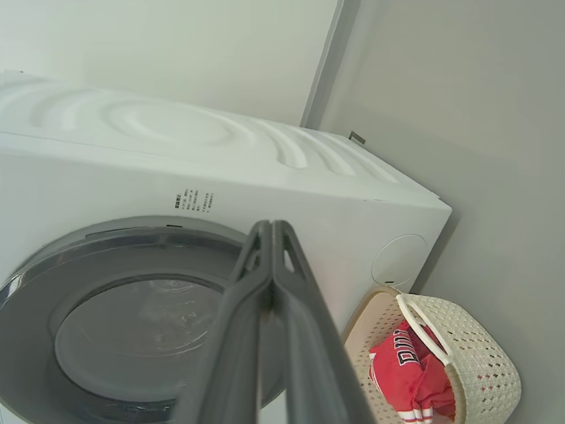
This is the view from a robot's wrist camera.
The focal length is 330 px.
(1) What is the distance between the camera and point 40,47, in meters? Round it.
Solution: Approximately 0.62 m.
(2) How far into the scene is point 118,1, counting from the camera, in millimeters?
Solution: Approximately 629 mm.
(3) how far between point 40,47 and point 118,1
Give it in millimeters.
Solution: The distance is about 188 mm.
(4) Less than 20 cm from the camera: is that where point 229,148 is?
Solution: No.
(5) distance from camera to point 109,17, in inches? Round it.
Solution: Maybe 25 in.
